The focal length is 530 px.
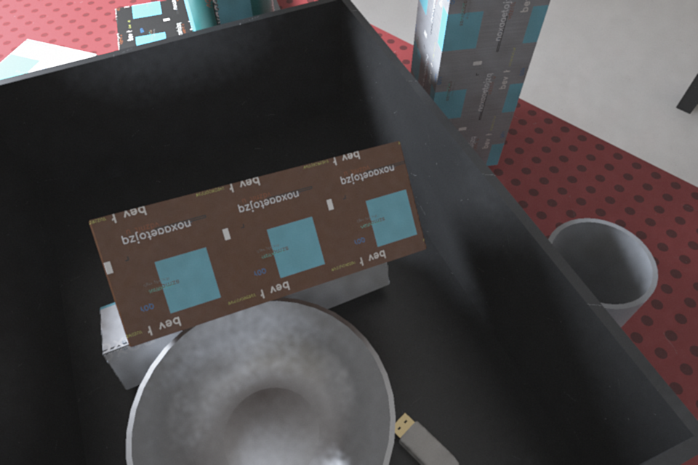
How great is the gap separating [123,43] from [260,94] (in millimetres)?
210

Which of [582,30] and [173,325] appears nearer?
[173,325]

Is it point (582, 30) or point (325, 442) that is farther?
point (582, 30)

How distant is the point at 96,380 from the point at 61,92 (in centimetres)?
21.6

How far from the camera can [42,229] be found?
0.423 metres

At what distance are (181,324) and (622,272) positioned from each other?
0.927 feet

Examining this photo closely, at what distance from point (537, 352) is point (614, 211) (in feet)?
0.634

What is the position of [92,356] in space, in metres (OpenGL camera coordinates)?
(-0.185, -0.089, -0.380)

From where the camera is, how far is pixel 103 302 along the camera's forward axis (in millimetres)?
406

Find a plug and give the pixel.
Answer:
(422,443)

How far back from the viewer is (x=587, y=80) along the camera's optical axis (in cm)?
199.6

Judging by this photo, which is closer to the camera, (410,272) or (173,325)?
(173,325)

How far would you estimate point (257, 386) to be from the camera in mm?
358

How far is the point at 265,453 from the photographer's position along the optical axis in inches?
13.11

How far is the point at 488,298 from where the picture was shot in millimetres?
376

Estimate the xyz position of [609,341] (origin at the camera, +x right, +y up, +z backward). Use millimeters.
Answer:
(131, -55, -265)

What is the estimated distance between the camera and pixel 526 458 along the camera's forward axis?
1.108ft

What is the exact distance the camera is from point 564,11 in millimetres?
2267
